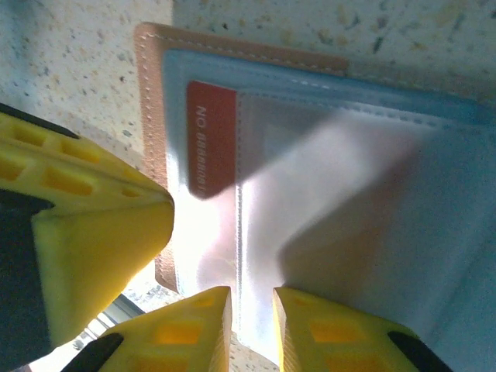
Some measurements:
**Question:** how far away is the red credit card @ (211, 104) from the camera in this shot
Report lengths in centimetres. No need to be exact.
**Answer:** 8 cm

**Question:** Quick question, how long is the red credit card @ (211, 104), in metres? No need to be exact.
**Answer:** 0.03 m

